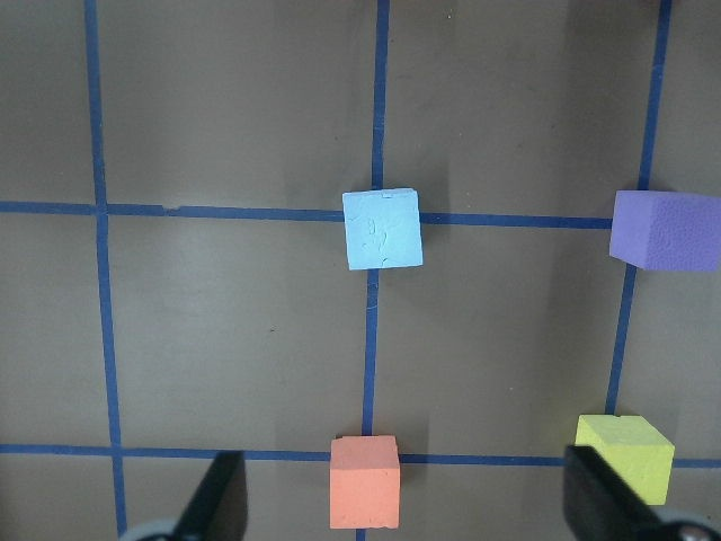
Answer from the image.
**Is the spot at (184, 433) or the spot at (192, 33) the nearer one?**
the spot at (192, 33)

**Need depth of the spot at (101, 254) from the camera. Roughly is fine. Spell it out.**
nineteen inches

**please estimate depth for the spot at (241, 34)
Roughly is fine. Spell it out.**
seventeen inches

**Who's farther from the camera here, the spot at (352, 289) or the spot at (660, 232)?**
the spot at (352, 289)

